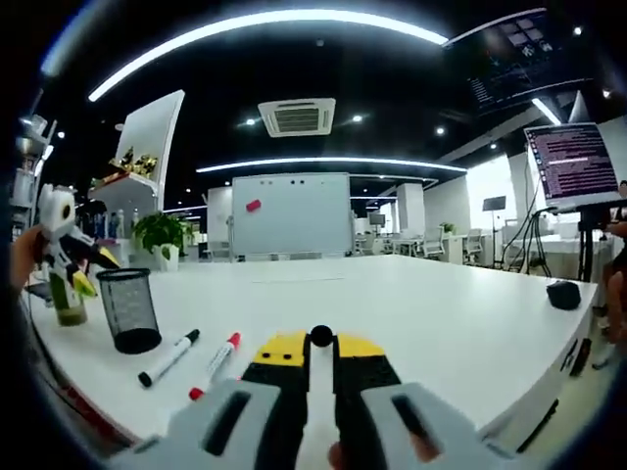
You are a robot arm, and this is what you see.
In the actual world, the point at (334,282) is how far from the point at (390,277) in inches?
Around 6.5 inches.

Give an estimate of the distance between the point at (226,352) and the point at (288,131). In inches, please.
I'd say 119.7 inches.

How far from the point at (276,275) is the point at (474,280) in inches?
About 24.8 inches.

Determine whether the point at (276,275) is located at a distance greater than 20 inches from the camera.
yes

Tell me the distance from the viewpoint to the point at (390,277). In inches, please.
22.8 inches, roughly.

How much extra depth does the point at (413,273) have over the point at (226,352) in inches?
Approximately 16.6 inches.

